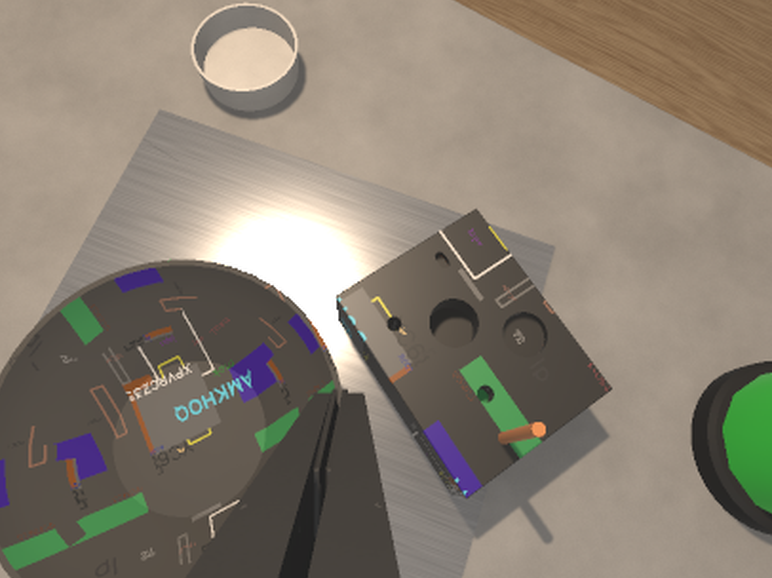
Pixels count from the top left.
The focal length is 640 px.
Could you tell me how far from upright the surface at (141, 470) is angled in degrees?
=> 90°.
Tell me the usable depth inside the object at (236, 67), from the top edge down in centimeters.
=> 2 cm.
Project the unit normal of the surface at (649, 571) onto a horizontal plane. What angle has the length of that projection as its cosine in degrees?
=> 90°.
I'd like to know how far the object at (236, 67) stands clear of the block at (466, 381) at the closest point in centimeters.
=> 14 cm.
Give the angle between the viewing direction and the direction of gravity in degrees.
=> 16°.
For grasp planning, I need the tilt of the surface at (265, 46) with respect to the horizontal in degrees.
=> 0°.
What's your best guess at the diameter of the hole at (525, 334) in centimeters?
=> 2 cm.
